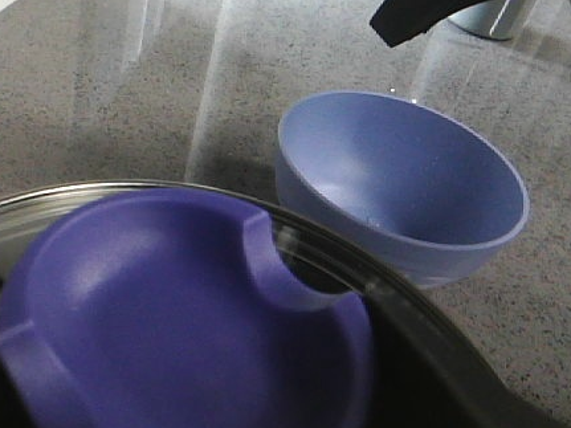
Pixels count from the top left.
How far in front of the tool tip does the blue bowl @ column 376, row 167 sit along the gripper's axis, ignoring sideways offset?
31.6 centimetres
How far sideways must you move the gripper to be aligned with the blue bowl @ column 376, row 167?
right: 13.0 centimetres
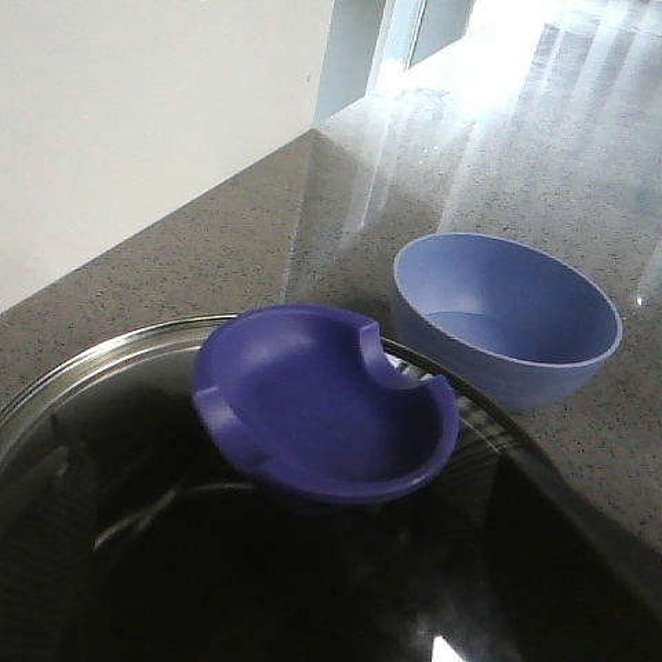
How far in front of the tool tip does the blue bowl @ column 495, row 309 sit along the gripper's axis, ignoring sideways offset?
37.9 centimetres
How far sideways must you move the gripper to be aligned with the blue bowl @ column 495, row 309?
right: 15.4 centimetres
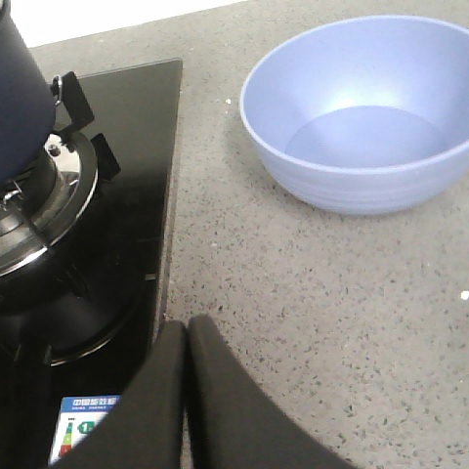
How far in front of the tool tip does the light-blue bowl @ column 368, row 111 sit along the gripper's axis, ignoring sideways offset?
26.2 centimetres
How far sideways must you move the gripper to be aligned with the light-blue bowl?
right: 13.6 centimetres
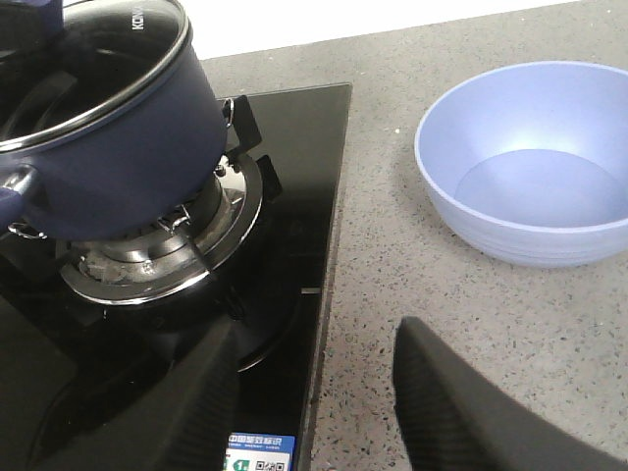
How far in front of the tool tip does the burner @ column 158, row 260 sit along the gripper's axis, ignoring sideways offset?
23.5 centimetres
How far sideways must you move the gripper to be aligned with the burner @ column 158, row 260?
left: 11.8 centimetres
